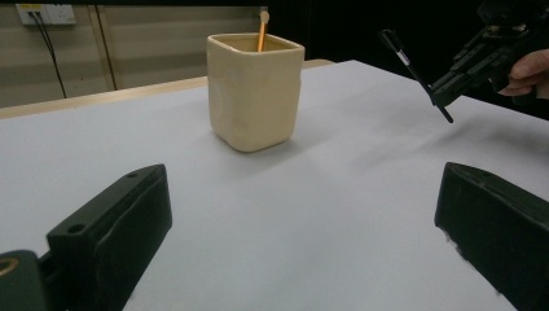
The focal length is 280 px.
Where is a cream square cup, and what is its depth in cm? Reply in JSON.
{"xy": [254, 78], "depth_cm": 25.8}
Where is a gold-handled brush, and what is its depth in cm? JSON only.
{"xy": [263, 13], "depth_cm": 32.0}
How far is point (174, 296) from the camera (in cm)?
17.3
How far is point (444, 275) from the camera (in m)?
0.203
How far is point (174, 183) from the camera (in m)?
0.262
